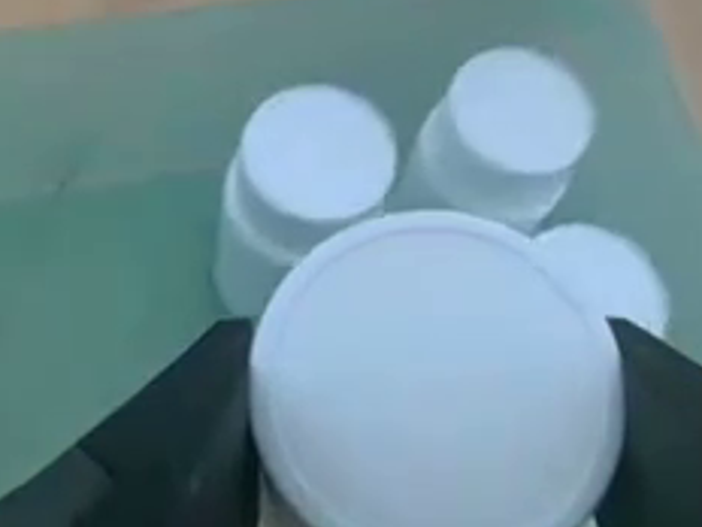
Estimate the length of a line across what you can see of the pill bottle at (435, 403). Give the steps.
Physical size ≈ 3.5 cm
Endpoints: (255, 338), (613, 468)
Apparent size = √((613 − 255)² + (468 − 338)²) = 381 px
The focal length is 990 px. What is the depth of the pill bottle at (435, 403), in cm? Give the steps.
Distance from the camera = focal length × physical size ÷ apparent size = 990 × 3.5 ÷ 381 = 9.1 cm
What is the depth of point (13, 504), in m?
0.07
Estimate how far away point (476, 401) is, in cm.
9.3
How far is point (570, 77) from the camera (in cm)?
26.6
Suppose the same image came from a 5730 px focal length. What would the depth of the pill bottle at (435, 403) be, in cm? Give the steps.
Distance from the camera = focal length × physical size ÷ apparent size = 5730 × 3.5 ÷ 381 = 52.6 cm
